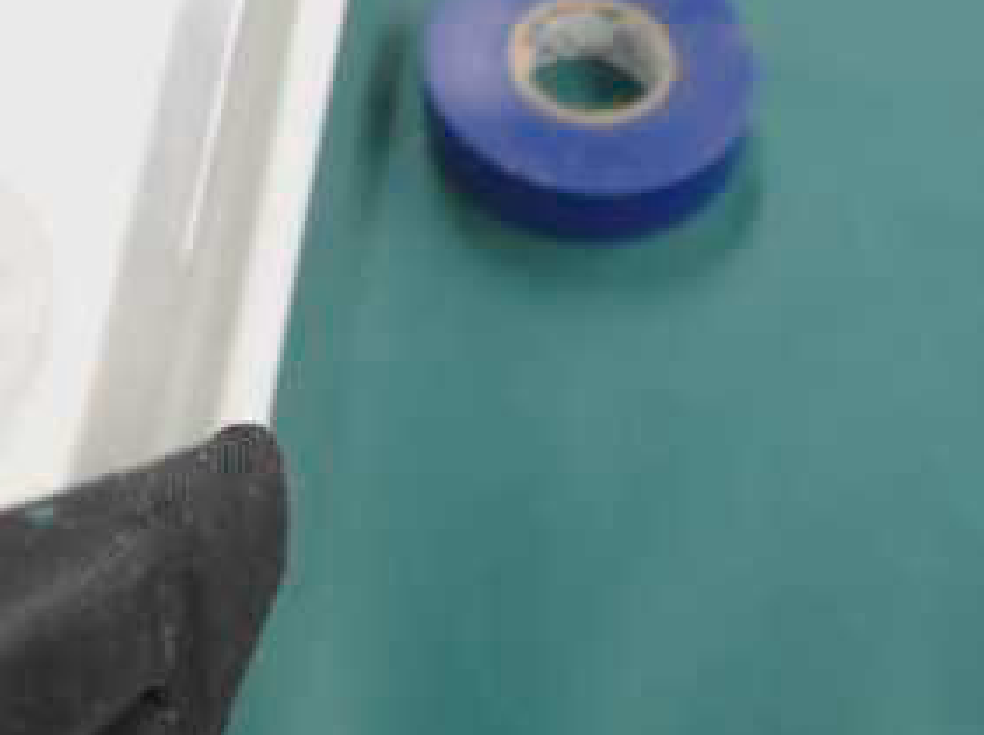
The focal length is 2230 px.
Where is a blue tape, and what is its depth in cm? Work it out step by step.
Location: (604, 173)
Endpoints: (428, 85), (751, 85)
Size in pixels = 751 − 428 = 323 px
Real size ≈ 7.2 cm
Distance = focal length × real size / size in pixels = 2230 × 7.2 / 323 = 49.7 cm
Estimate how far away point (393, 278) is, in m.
0.482
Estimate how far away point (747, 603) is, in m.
0.451
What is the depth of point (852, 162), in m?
0.512
